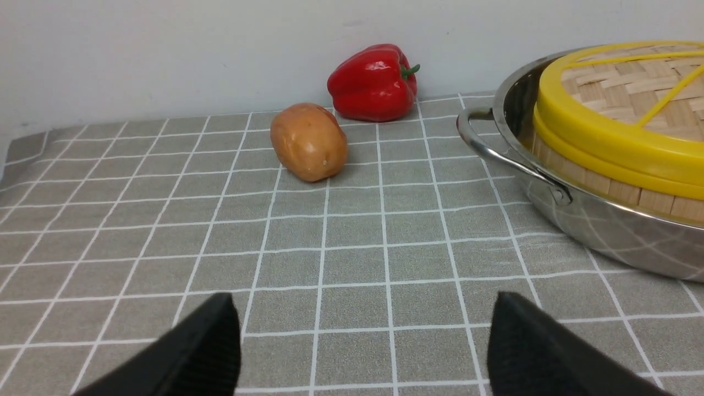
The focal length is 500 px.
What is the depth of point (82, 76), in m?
0.55
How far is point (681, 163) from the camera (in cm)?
26.3
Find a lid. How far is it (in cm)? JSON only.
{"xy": [619, 105], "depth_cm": 30.5}
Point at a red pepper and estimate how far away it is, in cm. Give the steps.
Location: (372, 86)
Endpoints: (328, 78), (416, 86)
Span in pixels = sqrt((416 - 328)^2 + (86 - 78)^2) = 88 px
True span ≈ 9.0 cm
Depth = focal length * true span / span in pixels = 500 * 9.0 / 88 = 51.1 cm
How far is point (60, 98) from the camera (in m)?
0.57
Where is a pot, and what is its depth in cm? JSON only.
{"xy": [651, 241], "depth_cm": 28.0}
